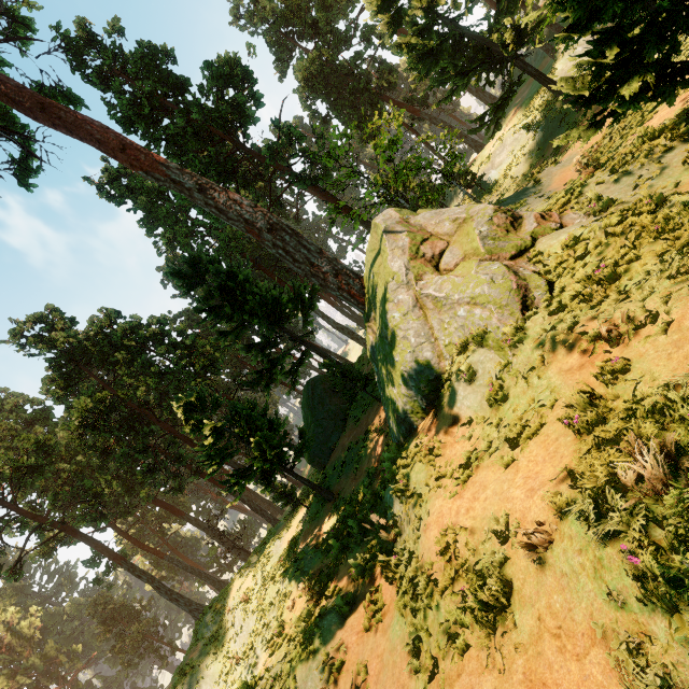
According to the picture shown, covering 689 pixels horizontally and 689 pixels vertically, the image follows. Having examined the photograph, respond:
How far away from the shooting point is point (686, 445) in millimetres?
3039

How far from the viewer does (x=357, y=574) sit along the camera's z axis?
372 inches

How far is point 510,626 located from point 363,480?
10584 millimetres

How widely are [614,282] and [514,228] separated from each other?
3.81 m

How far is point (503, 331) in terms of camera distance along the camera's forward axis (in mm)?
7109

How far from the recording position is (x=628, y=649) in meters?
2.66

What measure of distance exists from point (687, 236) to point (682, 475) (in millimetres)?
4302

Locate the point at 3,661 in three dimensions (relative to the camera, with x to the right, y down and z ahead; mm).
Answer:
(-58417, 54356, 59062)

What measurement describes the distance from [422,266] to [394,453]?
5.66 metres

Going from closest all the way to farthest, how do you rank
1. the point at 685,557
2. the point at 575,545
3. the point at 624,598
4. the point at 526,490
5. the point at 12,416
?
the point at 685,557
the point at 624,598
the point at 575,545
the point at 526,490
the point at 12,416

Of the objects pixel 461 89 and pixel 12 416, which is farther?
pixel 12 416

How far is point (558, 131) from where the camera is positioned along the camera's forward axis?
82.4 feet

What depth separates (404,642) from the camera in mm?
5844

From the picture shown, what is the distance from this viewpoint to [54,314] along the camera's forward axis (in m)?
31.5

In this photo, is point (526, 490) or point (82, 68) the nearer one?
point (526, 490)

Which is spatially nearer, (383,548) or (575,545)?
(575,545)

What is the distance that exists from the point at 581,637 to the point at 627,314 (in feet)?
13.2

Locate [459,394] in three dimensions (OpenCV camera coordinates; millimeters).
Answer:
(2609, 1139, 7840)

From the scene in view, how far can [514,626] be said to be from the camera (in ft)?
13.1

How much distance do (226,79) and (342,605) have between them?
2591 centimetres

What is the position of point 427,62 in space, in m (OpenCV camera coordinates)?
(5.49, -18.53, 22.67)

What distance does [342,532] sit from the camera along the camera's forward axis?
503 inches

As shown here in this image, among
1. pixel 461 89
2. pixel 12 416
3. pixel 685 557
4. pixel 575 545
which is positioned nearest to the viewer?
pixel 685 557
